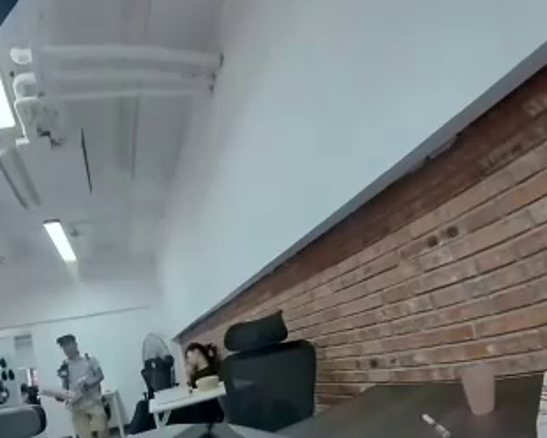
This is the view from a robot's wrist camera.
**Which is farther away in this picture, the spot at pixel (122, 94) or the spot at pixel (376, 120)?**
The spot at pixel (122, 94), it's more distant.

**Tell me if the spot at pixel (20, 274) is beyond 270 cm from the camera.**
yes

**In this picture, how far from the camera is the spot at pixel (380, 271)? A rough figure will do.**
It's about 101 cm away.

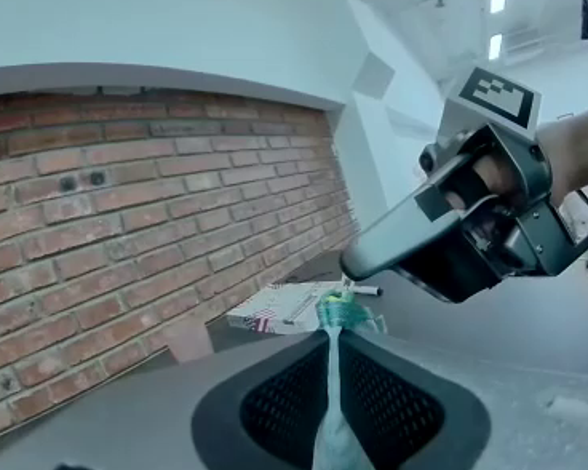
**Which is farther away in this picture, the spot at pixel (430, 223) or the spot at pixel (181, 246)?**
The spot at pixel (181, 246), it's more distant.

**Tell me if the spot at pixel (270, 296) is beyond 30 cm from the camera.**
yes

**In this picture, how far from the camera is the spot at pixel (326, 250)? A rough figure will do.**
It's about 107 cm away.

